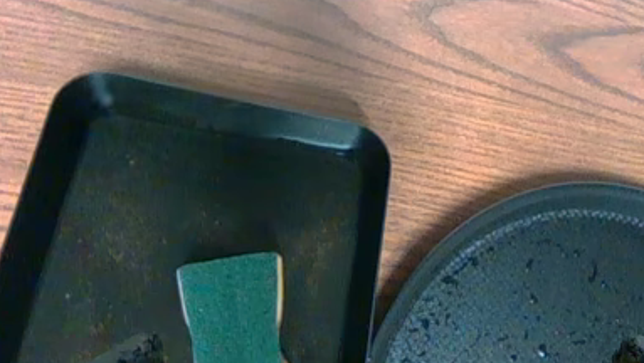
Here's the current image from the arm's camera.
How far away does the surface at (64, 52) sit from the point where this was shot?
The camera is 36.2cm from the surface at (64, 52).

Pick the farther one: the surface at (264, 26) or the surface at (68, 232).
The surface at (264, 26) is deeper.

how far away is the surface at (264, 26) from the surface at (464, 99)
Around 15.4cm.

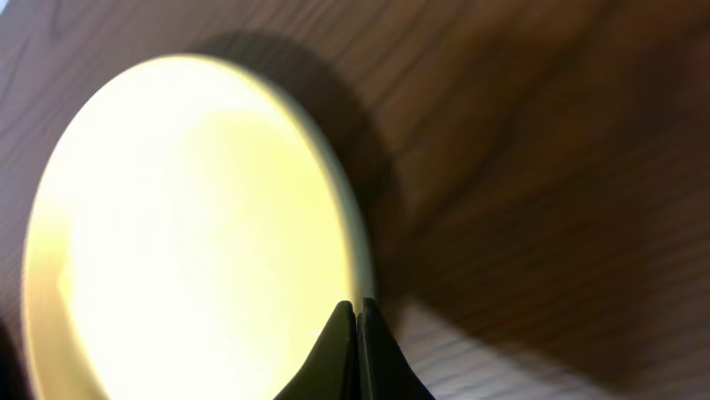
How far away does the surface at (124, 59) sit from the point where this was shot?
The camera is 20.7cm from the surface at (124, 59).

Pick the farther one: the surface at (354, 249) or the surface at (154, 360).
The surface at (154, 360) is deeper.

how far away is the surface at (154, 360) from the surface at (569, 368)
Around 17.8cm.

